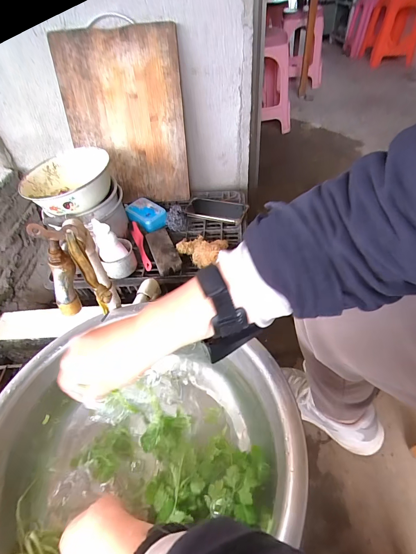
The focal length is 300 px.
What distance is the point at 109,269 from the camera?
661 millimetres

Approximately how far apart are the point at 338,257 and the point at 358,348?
0.150 m

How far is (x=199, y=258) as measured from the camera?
2.192ft

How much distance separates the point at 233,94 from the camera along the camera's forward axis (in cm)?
81.0

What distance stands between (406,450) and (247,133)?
0.893 m

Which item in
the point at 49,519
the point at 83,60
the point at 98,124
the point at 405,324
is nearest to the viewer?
the point at 405,324

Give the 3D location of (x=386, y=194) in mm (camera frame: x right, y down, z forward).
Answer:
(124, -57, 206)

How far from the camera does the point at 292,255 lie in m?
0.255

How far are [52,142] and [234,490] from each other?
0.957 metres

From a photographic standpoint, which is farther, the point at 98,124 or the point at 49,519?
the point at 98,124

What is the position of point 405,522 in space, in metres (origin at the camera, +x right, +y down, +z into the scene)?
(0.361, 0.449, 0.542)

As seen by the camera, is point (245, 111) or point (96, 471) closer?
point (96, 471)

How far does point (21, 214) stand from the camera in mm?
922

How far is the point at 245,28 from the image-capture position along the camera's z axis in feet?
2.276

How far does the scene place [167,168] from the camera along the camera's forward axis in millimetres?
824

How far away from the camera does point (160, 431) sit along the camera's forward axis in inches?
15.04

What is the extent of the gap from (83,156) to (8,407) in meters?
0.575

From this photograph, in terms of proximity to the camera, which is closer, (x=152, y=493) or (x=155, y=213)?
(x=152, y=493)

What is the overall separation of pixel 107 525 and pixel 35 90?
0.921 metres

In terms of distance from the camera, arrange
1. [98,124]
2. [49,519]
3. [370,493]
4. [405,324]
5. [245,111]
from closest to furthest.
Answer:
1. [405,324]
2. [49,519]
3. [370,493]
4. [98,124]
5. [245,111]

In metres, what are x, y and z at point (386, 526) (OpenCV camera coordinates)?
(0.327, 0.457, 0.543)

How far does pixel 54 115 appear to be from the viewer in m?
0.797

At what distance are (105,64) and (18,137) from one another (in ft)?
1.202
